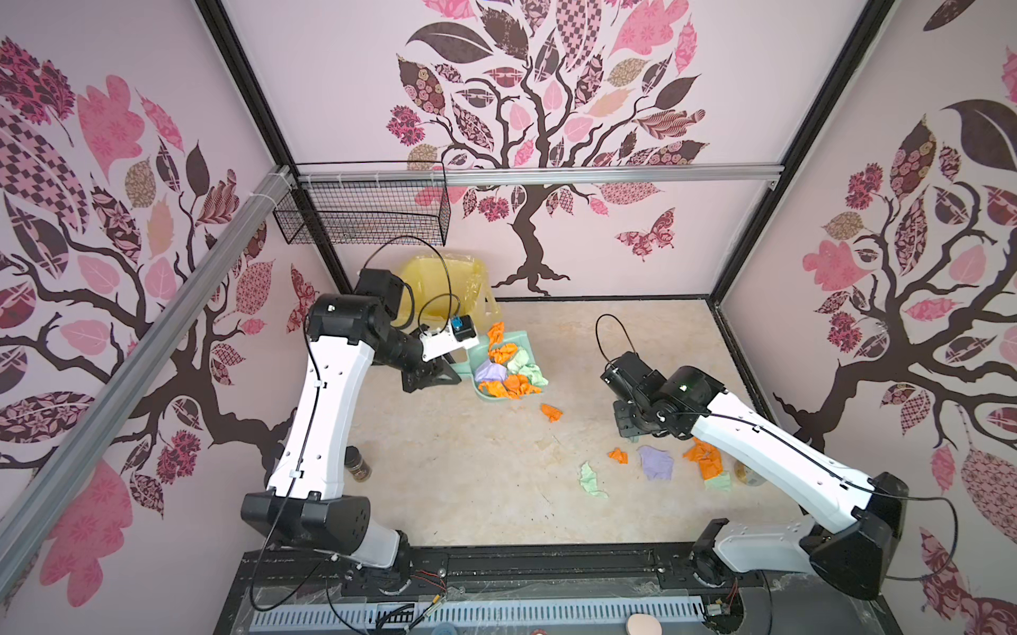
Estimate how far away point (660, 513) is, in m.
0.84
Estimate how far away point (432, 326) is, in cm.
82.8
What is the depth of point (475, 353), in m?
0.74
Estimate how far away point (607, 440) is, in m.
0.94
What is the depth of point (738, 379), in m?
1.05
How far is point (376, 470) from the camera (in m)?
0.89
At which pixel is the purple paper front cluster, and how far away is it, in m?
(658, 464), 0.892 m
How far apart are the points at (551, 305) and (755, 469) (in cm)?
81.8
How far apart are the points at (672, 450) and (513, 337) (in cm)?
48.6
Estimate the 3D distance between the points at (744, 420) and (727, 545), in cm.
28.0
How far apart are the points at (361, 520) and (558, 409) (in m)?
0.59
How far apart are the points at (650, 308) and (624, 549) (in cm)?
69.6
